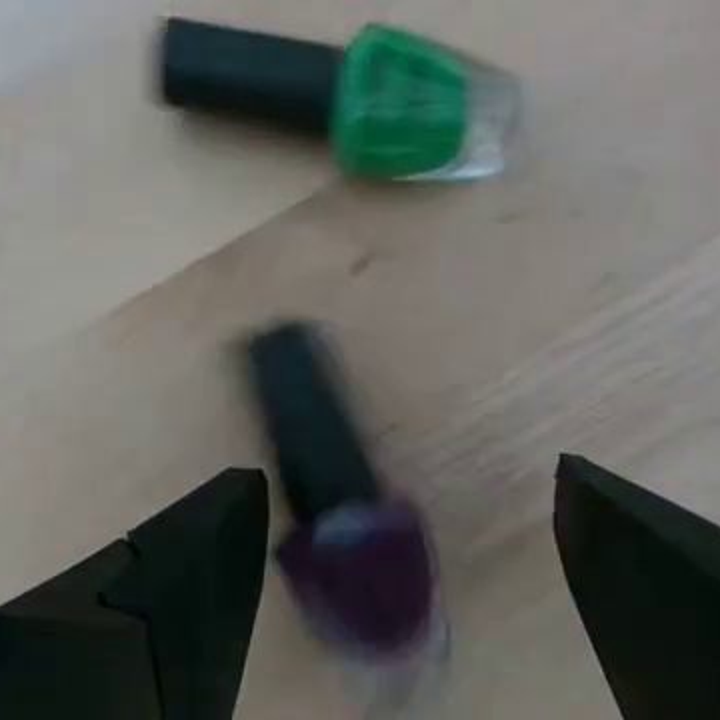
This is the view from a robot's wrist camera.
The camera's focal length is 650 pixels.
The forward offset of the green bottle seen at (409, 103) from the gripper's fingertips along the tool axis is 18mm.
Along where the gripper points, the separation between its tips and the cap seen at (257, 77) is 21mm.
Along its own axes, the gripper should go toward the purple nail polish bottle seen at (355, 551) by 9mm to the left and 7mm down.
With the gripper as reference, the cap seen at (257, 77) sits to the left.
